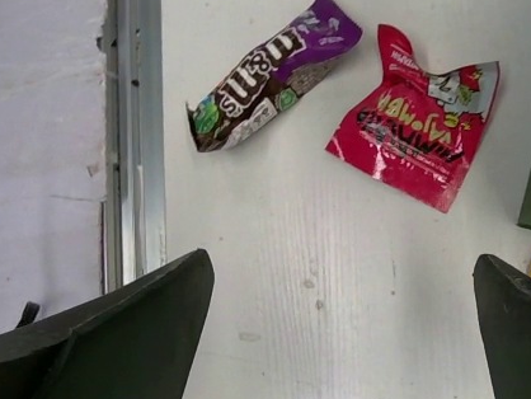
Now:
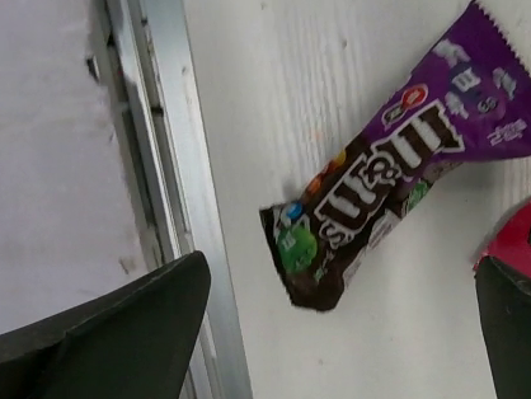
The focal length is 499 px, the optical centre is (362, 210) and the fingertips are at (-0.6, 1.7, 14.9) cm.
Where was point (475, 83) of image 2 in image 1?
[316, 21]
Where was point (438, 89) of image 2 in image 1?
[295, 24]
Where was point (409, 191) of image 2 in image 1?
[280, 86]
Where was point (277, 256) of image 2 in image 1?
[193, 125]
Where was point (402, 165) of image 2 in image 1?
[271, 59]
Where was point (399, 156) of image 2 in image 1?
[269, 54]
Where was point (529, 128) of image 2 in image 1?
[343, 38]
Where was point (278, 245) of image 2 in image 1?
[194, 119]
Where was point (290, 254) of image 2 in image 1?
[200, 122]
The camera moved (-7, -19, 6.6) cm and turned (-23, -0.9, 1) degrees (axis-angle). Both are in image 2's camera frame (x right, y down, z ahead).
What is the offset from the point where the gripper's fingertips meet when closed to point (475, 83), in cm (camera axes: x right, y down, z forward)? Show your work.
In image 1: (316, 21)
Lens distortion: small
With the camera's turn undone = (316, 21) rotated by (23, 0.9, -1) degrees = (305, -266)
Parallax in y = -266 − 83 = -349 px
Pixels from centre = -266 − 210 = -476 px
Depth = (focal length × move down − pixels from centre × move ahead) / parallax = (499 × (-19) − (-476) × 6.6) / (-349) = (-9481 − (-3141.6)) / (-349) = -6339.4 / (-349) = 18.2 cm
Right of the camera = (x − centre x) × depth / focal length = (475 − 362) × 18.2 / 499 = 4.1 cm
Down from the camera = (y − centre y) × depth / focal length = (83 − 210) × 18.2 / 499 = -4.6 cm
From the fingertips = (right, down, depth) − fingertips = (4.1, -4.6, 18.2) − (-0.6, 1.7, 14.9) = (4.7, -6.3, 3.3) cm
Is that point where the fingertips would close? no
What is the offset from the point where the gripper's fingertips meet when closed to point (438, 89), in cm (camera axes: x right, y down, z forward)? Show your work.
In image 1: (295, 24)
Lens distortion: small
With the camera's turn undone = (295, 24) rotated by (23, 0.9, -1) degrees = (279, -260)
Parallax in y = -260 − 89 = -349 px
Pixels from centre = -260 − 210 = -470 px
Depth = (focal length × move down − pixels from centre × move ahead) / parallax = (499 × (-19) − (-470) × 6.6) / (-349) = (-9481 − (-3102)) / (-349) = -6379 / (-349) = 18.3 cm
Right of the camera = (x − centre x) × depth / focal length = (438 − 362) × 18.3 / 499 = 2.8 cm
Down from the camera = (y − centre y) × depth / focal length = (89 − 210) × 18.3 / 499 = -4.4 cm
From the fingertips = (right, down, depth) − fingertips = (2.8, -4.4, 18.3) − (-0.6, 1.7, 14.9) = (3.4, -6.1, 3.4) cm
Is that point where the fingertips would close? no
